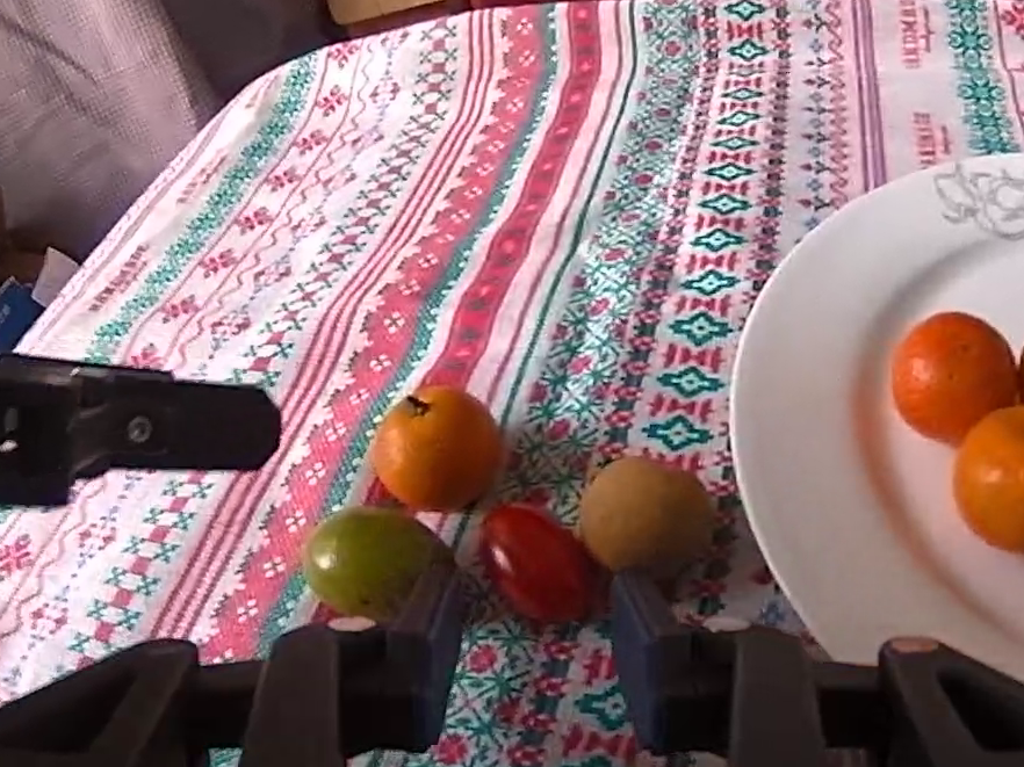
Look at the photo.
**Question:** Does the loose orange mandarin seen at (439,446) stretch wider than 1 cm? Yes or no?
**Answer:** yes

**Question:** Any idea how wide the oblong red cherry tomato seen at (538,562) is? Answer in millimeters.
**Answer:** Roughly 21 mm.

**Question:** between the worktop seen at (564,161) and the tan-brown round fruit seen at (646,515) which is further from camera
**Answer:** Farther: the worktop

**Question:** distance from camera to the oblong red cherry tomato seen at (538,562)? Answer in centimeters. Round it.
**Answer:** The depth is 19 cm.

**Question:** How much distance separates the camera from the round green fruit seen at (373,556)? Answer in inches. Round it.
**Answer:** 7 in from the camera.

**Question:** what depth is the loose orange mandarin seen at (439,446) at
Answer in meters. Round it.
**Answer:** 0.21 m.

